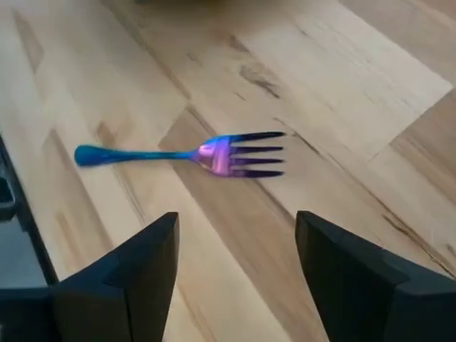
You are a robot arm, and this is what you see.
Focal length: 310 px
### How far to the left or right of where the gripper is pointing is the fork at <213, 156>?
Left: 0.010 meters

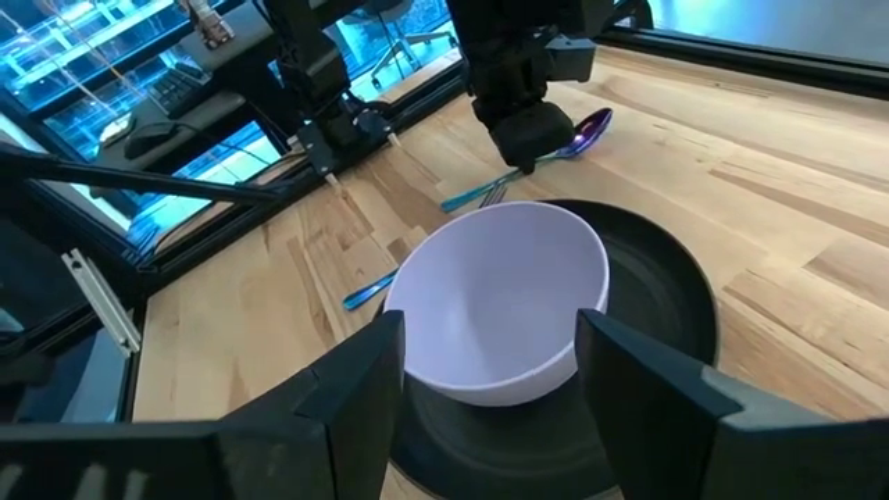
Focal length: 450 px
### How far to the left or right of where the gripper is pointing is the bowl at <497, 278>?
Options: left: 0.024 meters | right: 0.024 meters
right: 0.024 meters

